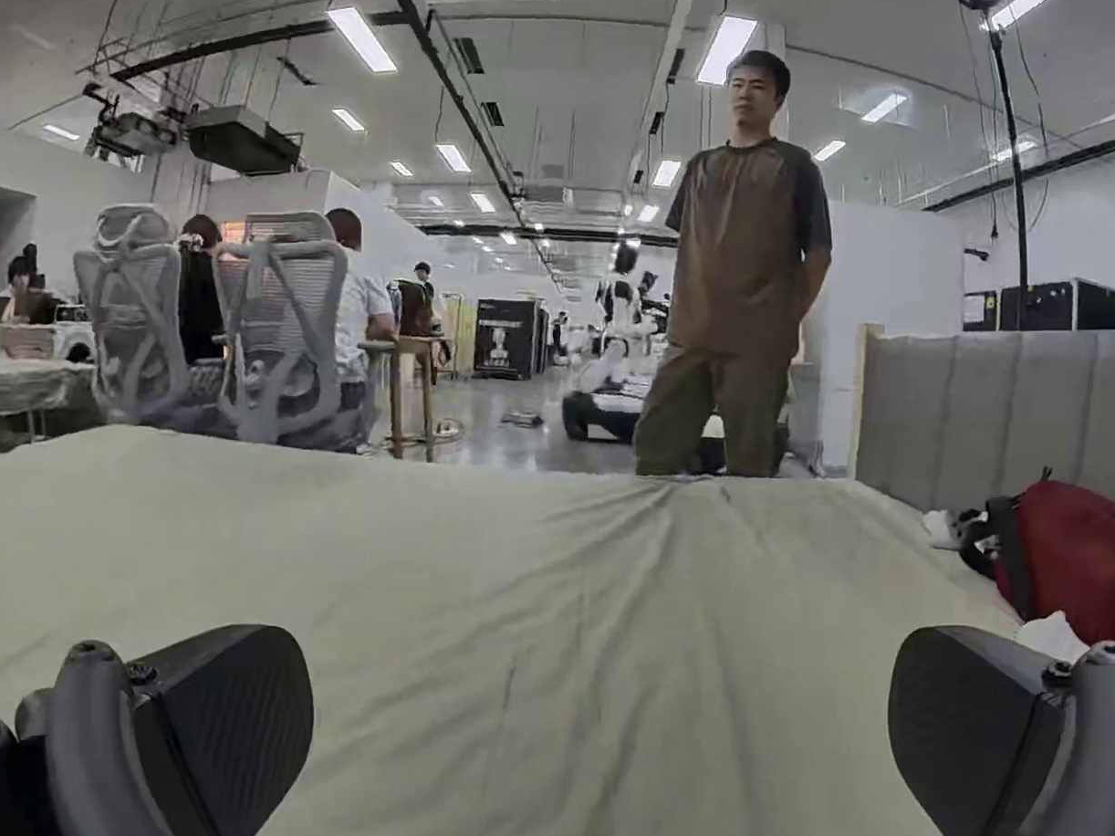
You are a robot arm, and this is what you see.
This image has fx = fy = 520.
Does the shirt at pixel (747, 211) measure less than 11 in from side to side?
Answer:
no
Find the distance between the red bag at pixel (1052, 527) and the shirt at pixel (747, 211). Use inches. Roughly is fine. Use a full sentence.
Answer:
In the real scene, the red bag at pixel (1052, 527) and the shirt at pixel (747, 211) are separated by 43 in, point to point.
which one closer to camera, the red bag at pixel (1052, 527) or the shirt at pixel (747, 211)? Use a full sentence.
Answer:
In this photo, of the red bag at pixel (1052, 527) and the shirt at pixel (747, 211), the one closer to the camera is the red bag.
